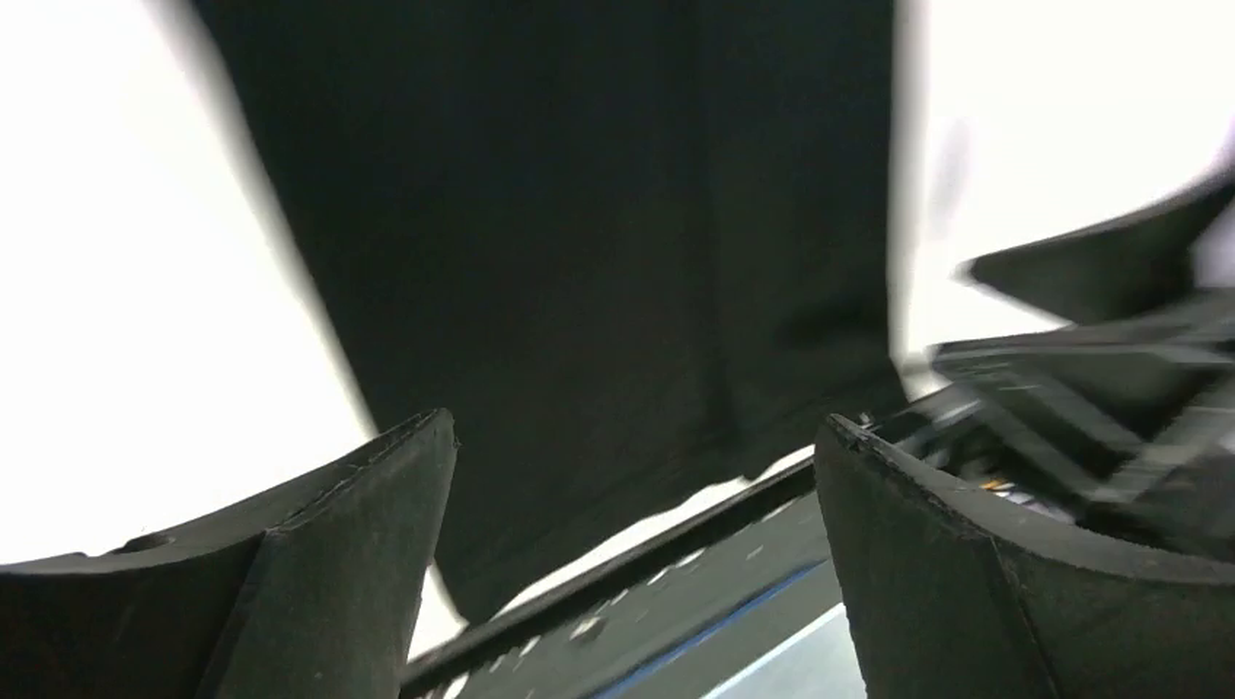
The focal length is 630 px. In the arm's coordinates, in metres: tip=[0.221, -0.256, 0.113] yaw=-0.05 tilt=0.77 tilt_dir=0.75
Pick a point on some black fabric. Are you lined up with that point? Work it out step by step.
Black fabric: at (580, 175)
Spot straight below the gripper: (489, 336)
Gap right in the picture ≈ 0.033 m
Gap up in the picture ≈ 0.053 m
Picture right, in the arm's axes = (cos(yaw), sin(yaw)) = (cos(-0.05), sin(-0.05)) = (0.999, -0.050)
Picture up, in the arm's axes = (-sin(yaw), cos(yaw)) = (0.050, 0.999)
Move = gap right · picture right + gap up · picture up = 0.033 · (0.999, -0.050) + 0.053 · (0.050, 0.999) = (0.036, 0.051) m
Goal = tip + move = (0.221, -0.256) + (0.036, 0.051) = (0.257, -0.205) m
Length of the move = √(0.036² + 0.051²) = 0.062 m
Lined up (within 0.02 m)? 0.062 ≥ 0.02, so no
